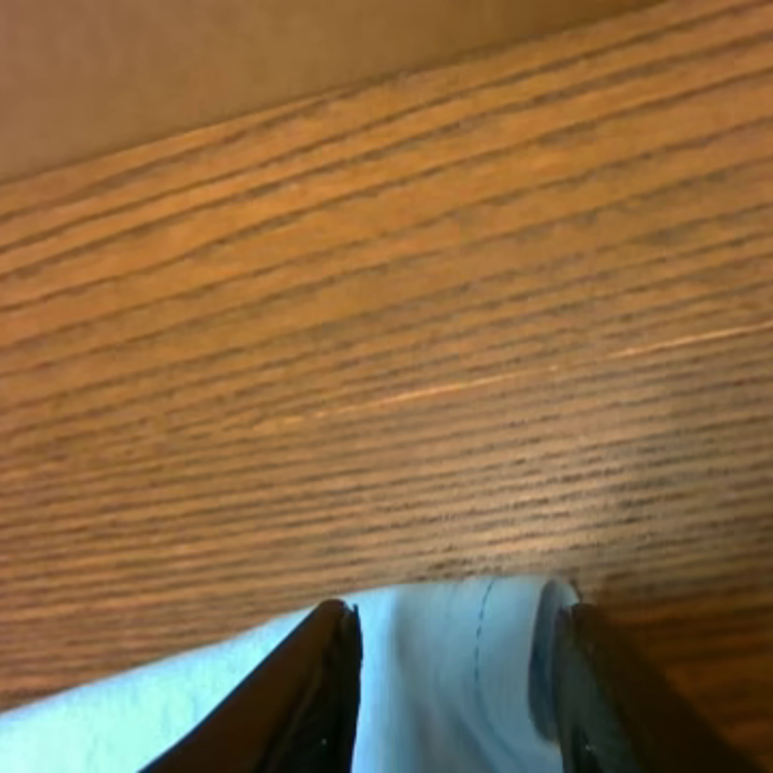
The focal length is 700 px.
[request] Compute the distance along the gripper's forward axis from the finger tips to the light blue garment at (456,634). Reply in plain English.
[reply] The forward distance from the fingertips along the gripper's pointing direction to the light blue garment at (456,634) is 1.8 centimetres.
